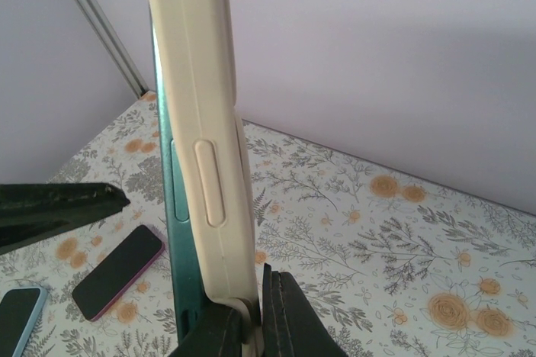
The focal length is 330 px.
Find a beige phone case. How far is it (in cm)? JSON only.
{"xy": [191, 21], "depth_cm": 5.3}
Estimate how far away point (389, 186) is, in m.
0.47
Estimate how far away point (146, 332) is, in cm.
43.0
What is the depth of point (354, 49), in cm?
38.1
